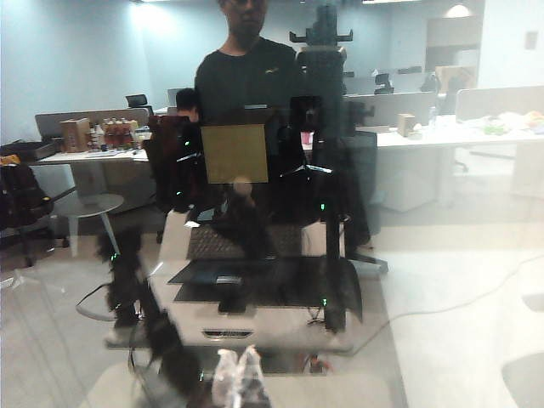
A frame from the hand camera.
Prompt: Can you tell me which is farther away, the surface at (235,290) or the surface at (253,72)?
Response: the surface at (253,72)

Prompt: From the camera's point of view, is the surface at (98,170) more than 6 feet away? True or false?
Response: true

Prompt: Measure how far the surface at (206,286) and the surface at (298,312) are from each other.
Response: ~1.0 feet

Prompt: Estimate how far from the lens the surface at (206,286) is.
Response: ~4.2 feet

Prompt: Measure how far the surface at (98,170) and the surface at (324,369) are from each other.
Response: ~11.1 feet

Prompt: How far off is the surface at (298,312) from whoever took this picture?
Response: ~3.8 feet

